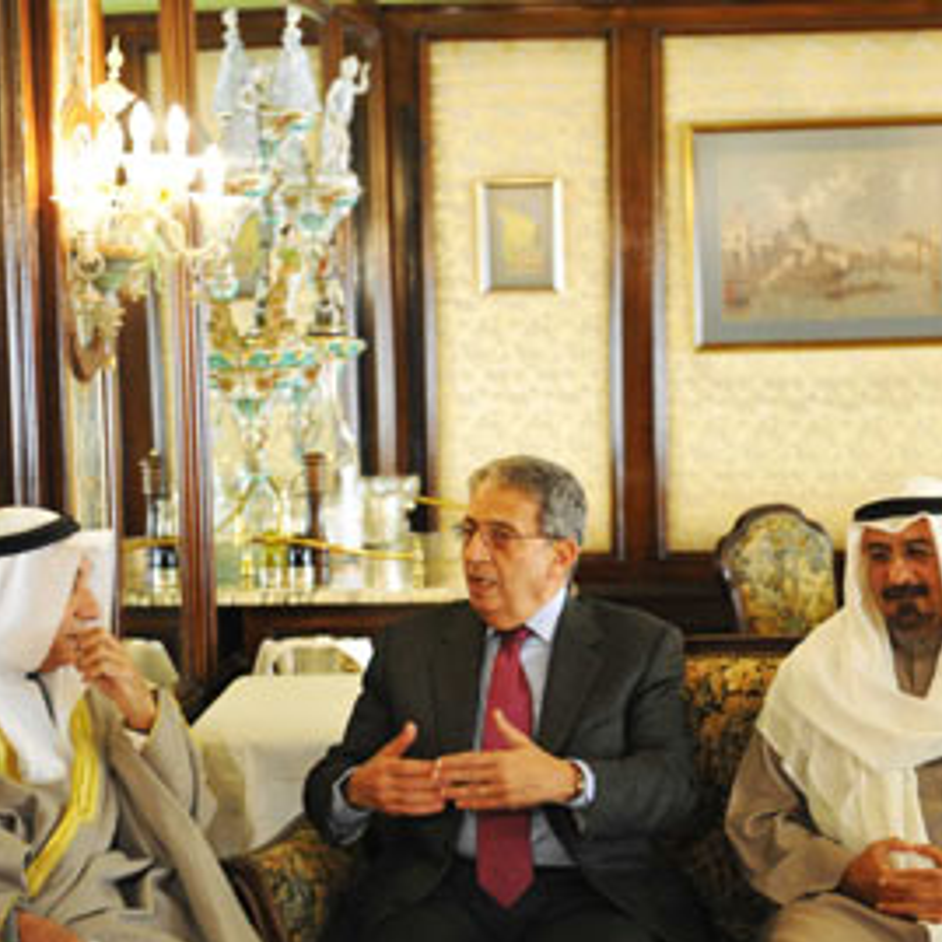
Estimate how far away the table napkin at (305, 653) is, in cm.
469.1
